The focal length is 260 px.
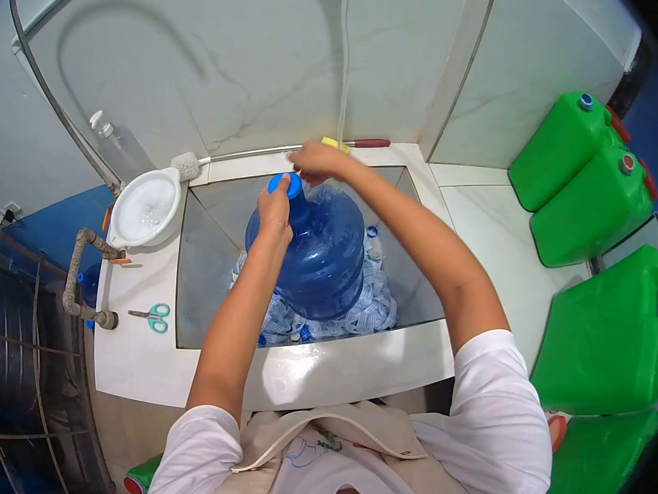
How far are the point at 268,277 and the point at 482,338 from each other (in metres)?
0.273

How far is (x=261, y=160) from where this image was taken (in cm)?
61.4

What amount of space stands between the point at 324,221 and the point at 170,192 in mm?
374

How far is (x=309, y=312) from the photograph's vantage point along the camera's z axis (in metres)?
0.768

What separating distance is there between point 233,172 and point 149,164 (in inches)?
10.30

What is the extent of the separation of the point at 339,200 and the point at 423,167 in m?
0.306

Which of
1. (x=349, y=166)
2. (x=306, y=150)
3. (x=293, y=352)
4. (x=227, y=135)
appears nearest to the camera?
(x=349, y=166)

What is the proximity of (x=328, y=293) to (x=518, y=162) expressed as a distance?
69.9 centimetres

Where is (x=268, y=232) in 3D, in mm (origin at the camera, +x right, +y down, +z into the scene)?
(-83, -19, 351)

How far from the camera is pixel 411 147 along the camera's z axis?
670mm

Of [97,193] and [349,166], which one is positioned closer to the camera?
[349,166]

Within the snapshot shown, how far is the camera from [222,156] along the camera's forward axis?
633 millimetres

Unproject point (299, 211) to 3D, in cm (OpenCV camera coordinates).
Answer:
(-5.6, -6.7, 48.5)

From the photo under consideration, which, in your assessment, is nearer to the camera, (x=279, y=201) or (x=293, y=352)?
(x=279, y=201)

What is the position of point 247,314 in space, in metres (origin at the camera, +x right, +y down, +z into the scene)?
(-0.105, 0.088, 0.317)

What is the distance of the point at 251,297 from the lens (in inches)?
12.82

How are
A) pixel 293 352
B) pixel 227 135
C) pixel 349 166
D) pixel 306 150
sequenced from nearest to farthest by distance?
pixel 349 166 < pixel 306 150 < pixel 293 352 < pixel 227 135

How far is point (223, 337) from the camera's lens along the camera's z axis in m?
0.296

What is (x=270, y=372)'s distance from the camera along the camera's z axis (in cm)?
44.0

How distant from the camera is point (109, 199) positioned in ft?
2.202

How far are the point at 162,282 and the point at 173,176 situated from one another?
25.0 centimetres

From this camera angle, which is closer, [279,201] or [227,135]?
[279,201]

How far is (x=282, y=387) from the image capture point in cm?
42.7
